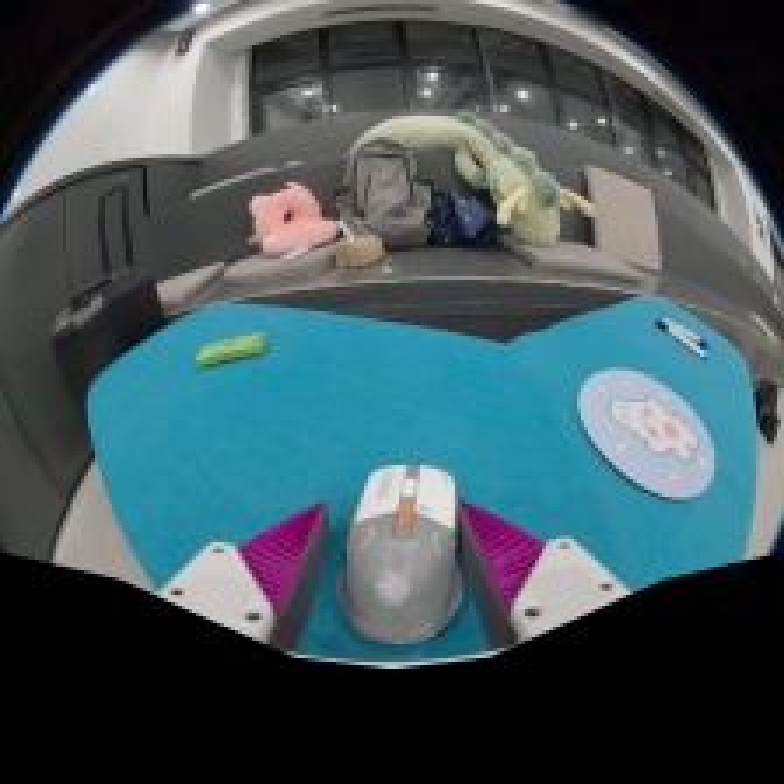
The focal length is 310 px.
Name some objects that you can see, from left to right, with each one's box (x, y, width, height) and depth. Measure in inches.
- gray seat cushion: [158, 262, 66, 50], 32.2 in
- green box: [196, 332, 70, 36], 15.5 in
- gray seat cushion: [224, 245, 112, 39], 33.0 in
- pink neck pillow: [248, 182, 92, 74], 39.9 in
- gray backpack: [336, 140, 98, 108], 35.2 in
- beige pouch: [336, 234, 49, 36], 31.7 in
- green dragon plush toy: [350, 112, 245, 133], 32.4 in
- dark blue bag: [427, 192, 70, 53], 37.3 in
- gray seat cushion: [497, 234, 147, 50], 31.4 in

